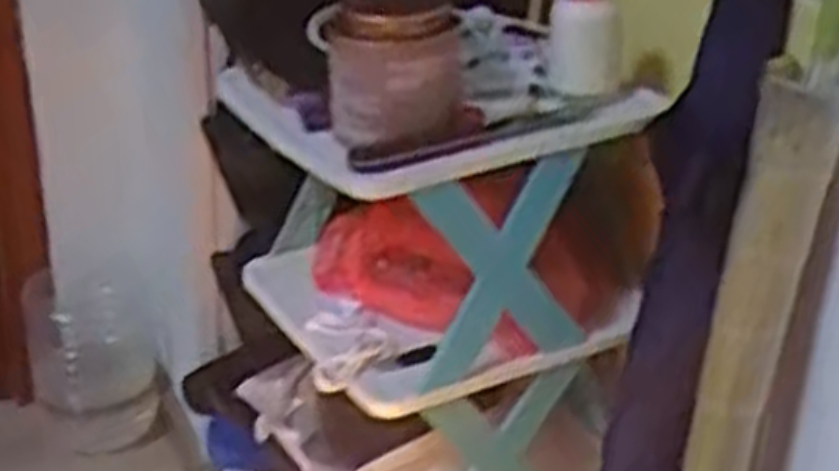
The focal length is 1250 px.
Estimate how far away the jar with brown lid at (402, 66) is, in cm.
85.3
